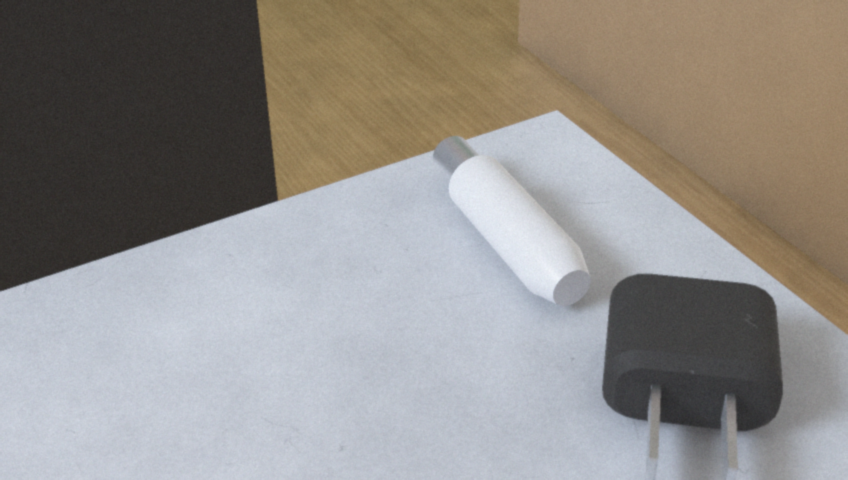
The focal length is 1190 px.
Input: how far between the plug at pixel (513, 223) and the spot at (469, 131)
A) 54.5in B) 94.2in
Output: A
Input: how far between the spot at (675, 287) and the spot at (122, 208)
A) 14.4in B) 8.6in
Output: A
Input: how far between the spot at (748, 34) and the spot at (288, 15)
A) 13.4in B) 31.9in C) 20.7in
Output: B
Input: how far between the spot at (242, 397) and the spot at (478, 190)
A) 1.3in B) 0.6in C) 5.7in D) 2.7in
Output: D
